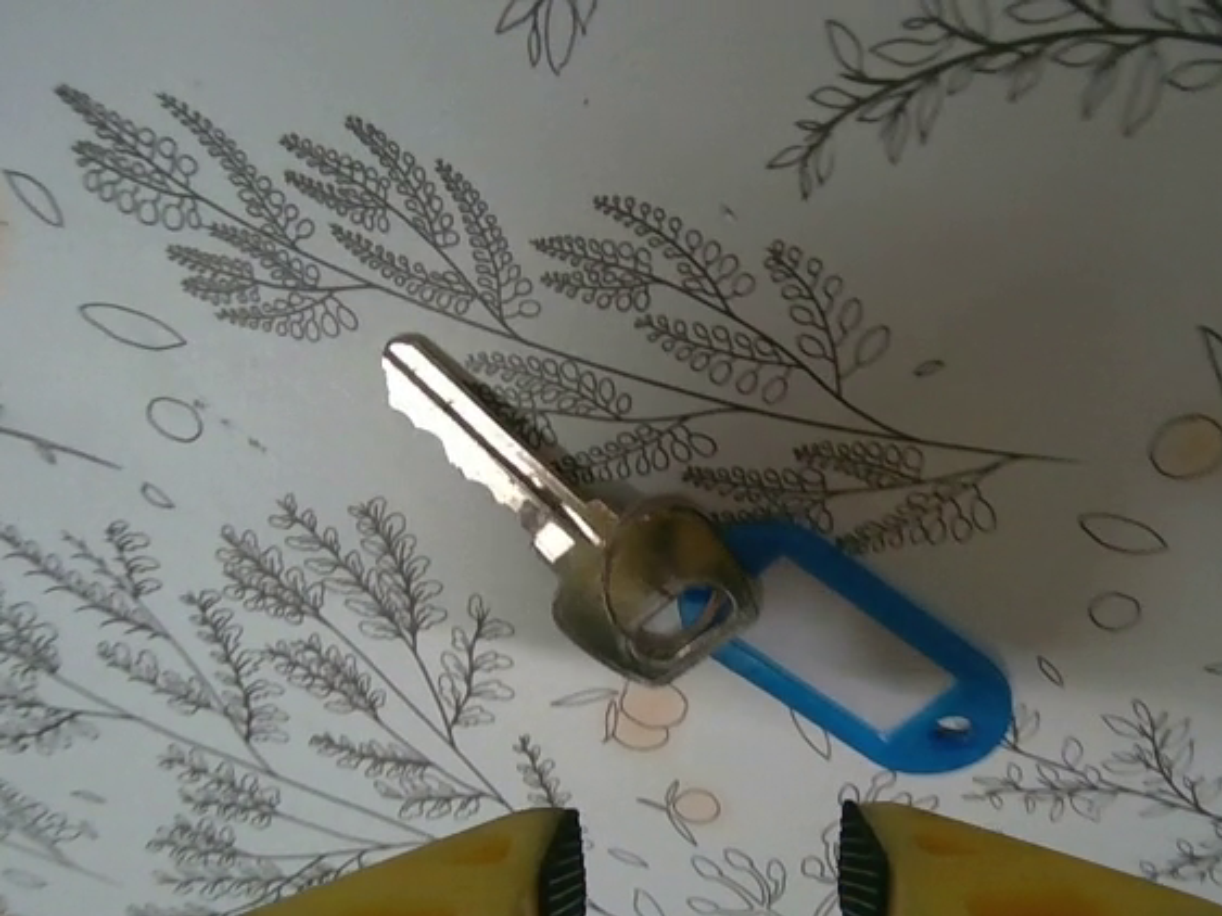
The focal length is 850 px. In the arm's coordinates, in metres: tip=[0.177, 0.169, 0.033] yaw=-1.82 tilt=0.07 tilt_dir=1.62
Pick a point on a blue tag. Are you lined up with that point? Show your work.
Blue tag: at (958, 728)
Spot straight below the gripper: (720, 700)
Gap right in the picture: about 0.032 m
Gap up in the picture: about -0.004 m
Picture right, in the arm's axes = (cos(yaw), sin(yaw)) = (cos(-1.82), sin(-1.82)) = (-0.247, -0.969)
Picture up, in the arm's axes = (-sin(yaw), cos(yaw)) = (0.969, -0.247)
Move = gap right * picture right + gap up * picture up = 0.032 * (-0.247, -0.969) + (-0.004) * (0.969, -0.247) = (-0.012, -0.030) m
New position = tip + move = (0.177, 0.169) + (-0.012, -0.030) = (0.165, 0.139) m
Length of the move = sqrt((-0.012)^2 + (-0.030)^2) = 0.032 m
Lined up (within 0.02 m)? 0.032 >= 0.02, so no
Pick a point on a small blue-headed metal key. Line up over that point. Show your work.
Small blue-headed metal key: at (654, 554)
Spot straight below the gripper: (720, 700)
Gap right in the picture: about -0.007 m
Gap up in the picture: about 0.024 m
Picture right, in the arm's axes = (cos(yaw), sin(yaw)) = (cos(-1.82), sin(-1.82)) = (-0.247, -0.969)
Picture up, in the arm's axes = (-sin(yaw), cos(yaw)) = (0.969, -0.247)
Move = gap right * picture right + gap up * picture up = -0.007 * (-0.247, -0.969) + 0.024 * (0.969, -0.247) = (0.025, 0.001) m
New position = tip + move = (0.177, 0.169) + (0.025, 0.001) = (0.202, 0.170) m
Length of the move = sqrt(0.025^2 + 0.001^2) = 0.025 m
Lined up to begin with (within 0.02 m)? 0.025 >= 0.02, so no
